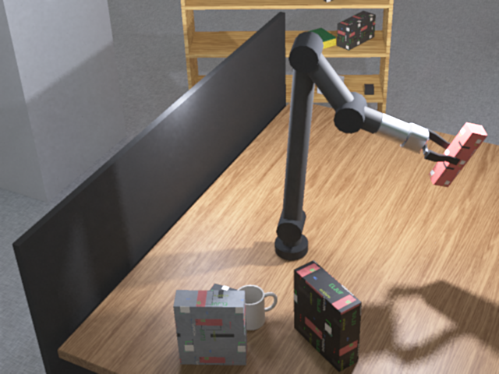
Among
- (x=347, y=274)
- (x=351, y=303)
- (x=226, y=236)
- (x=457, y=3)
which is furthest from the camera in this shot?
(x=457, y=3)

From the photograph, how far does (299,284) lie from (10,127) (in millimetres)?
1892

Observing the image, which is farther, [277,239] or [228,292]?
[277,239]

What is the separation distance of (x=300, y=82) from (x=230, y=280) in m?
0.582

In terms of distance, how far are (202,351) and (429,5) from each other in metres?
3.732

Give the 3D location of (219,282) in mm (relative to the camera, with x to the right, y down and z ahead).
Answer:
(-80, 255, 2204)

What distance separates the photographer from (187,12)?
3.237 meters

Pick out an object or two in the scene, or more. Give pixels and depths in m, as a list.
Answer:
- mug (256,305): 2.013 m

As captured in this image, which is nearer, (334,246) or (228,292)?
(228,292)

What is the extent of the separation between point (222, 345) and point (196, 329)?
0.248 ft

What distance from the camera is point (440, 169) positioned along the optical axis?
202.5 centimetres

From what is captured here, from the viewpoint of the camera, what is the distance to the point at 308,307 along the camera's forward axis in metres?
1.949

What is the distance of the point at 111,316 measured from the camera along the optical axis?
6.930ft

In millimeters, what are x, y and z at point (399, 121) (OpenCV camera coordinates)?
(357, -155, 1964)

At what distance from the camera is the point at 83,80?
3579mm

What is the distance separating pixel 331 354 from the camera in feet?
6.338

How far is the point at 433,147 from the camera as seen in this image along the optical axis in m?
2.697

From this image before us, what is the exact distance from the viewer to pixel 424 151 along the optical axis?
1965 mm
